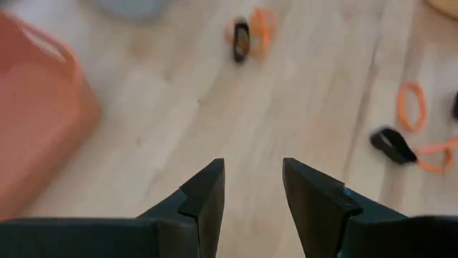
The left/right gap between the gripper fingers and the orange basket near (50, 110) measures 21.1 cm to the left.
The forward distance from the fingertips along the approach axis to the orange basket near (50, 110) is 15.0 cm.
